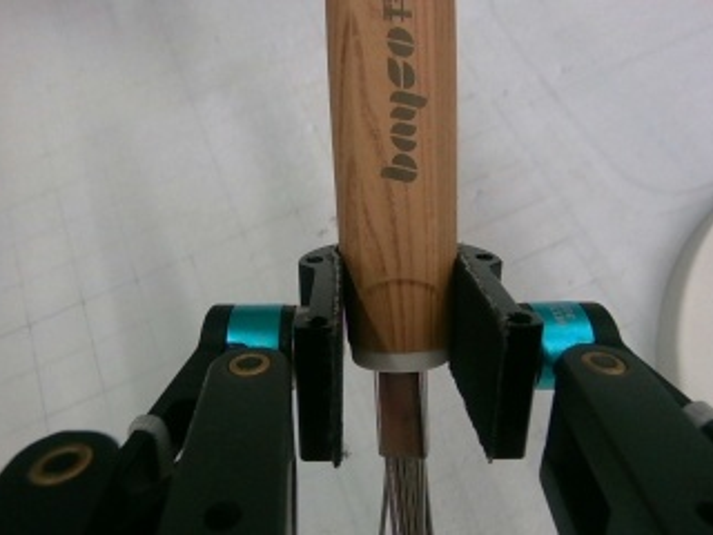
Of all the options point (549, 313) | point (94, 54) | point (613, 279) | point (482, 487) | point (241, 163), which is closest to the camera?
point (549, 313)

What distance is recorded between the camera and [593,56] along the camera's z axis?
8.87 inches

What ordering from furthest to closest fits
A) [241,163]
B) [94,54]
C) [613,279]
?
[94,54]
[241,163]
[613,279]

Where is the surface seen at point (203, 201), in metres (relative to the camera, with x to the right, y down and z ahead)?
(-0.067, -0.029, 0.210)

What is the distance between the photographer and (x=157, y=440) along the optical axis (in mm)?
62

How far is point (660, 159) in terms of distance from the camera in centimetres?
20.5

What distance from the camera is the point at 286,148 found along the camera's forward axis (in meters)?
0.217

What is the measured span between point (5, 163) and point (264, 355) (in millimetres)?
224

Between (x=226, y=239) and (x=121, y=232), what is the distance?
4.7 centimetres

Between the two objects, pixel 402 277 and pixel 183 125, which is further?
pixel 183 125

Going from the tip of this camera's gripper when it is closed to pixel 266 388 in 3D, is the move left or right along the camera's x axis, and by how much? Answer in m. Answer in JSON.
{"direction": "left", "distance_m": 0.018}

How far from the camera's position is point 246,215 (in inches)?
8.14

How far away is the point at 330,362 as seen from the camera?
0.074m

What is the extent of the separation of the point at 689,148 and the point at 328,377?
20.6cm

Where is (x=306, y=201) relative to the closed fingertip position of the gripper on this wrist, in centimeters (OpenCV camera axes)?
(-2.8, -3.5, 9.5)

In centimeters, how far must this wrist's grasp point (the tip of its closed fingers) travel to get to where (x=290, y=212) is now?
10.4

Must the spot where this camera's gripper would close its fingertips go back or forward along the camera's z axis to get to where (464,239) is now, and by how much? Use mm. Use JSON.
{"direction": "forward", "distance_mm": 85}

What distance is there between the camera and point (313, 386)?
0.076m

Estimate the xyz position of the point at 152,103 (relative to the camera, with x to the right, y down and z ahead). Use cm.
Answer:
(-9.9, -7.9, 23.0)

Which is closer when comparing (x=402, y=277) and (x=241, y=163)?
(x=402, y=277)

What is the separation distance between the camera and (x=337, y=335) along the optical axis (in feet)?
0.248

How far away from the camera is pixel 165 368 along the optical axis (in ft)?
0.609

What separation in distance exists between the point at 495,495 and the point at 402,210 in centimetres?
12.7

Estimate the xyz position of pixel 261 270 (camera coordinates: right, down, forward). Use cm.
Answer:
(-3.9, 0.1, 19.7)

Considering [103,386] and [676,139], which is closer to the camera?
[103,386]

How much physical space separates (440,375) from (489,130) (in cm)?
11.0

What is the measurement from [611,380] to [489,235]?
137 mm
